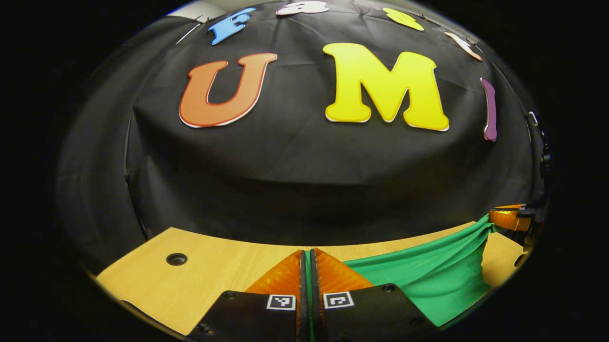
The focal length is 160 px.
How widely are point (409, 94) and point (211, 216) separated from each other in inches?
26.32

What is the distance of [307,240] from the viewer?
372 millimetres

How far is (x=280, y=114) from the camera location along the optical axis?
12.11 inches

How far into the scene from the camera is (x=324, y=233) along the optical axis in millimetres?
366

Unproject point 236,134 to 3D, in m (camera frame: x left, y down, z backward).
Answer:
(0.154, -0.100, -0.314)

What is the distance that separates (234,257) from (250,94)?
1.405 feet

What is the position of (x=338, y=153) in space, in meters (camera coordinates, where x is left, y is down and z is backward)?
(-0.075, -0.049, -0.318)

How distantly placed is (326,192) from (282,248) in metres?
0.188

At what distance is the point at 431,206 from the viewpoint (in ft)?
1.117

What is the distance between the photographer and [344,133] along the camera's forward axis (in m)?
0.312

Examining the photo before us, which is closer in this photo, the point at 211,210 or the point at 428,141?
the point at 428,141

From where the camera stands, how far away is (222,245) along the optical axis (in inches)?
11.79

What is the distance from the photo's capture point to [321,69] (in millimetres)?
289

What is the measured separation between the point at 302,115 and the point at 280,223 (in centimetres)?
29.7

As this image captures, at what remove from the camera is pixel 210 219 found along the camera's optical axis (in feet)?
1.257

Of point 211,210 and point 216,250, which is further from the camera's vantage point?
point 211,210

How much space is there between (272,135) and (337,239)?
0.339 meters

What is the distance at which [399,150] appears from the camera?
1.000 feet

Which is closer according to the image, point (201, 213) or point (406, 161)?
point (406, 161)

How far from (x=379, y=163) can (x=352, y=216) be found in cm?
16.1

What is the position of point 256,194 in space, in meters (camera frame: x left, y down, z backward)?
(0.114, 0.060, -0.349)
